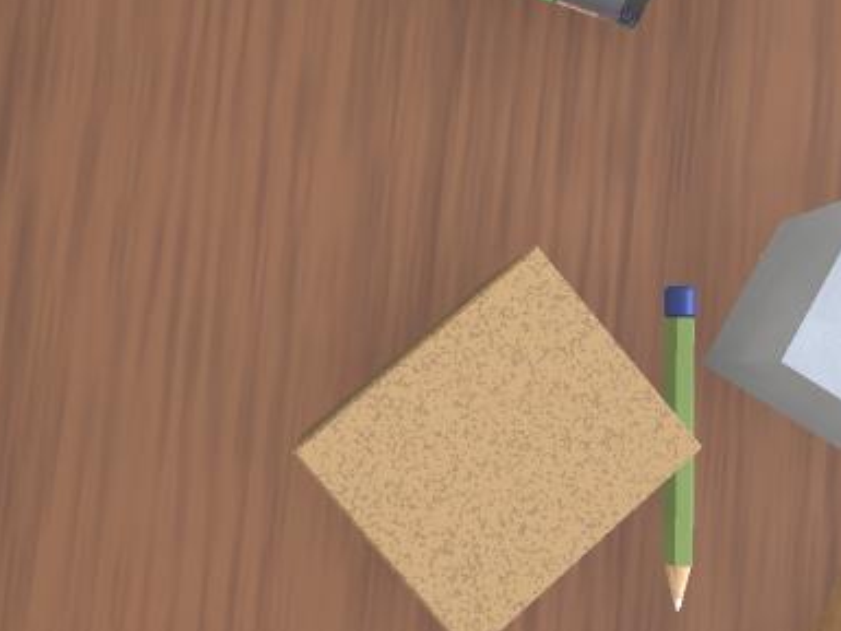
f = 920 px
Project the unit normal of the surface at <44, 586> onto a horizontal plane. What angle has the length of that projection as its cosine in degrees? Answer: 90
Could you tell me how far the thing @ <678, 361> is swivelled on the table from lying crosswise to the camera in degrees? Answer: 89
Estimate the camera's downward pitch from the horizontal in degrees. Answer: 84
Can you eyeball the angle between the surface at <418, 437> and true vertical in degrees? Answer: 90
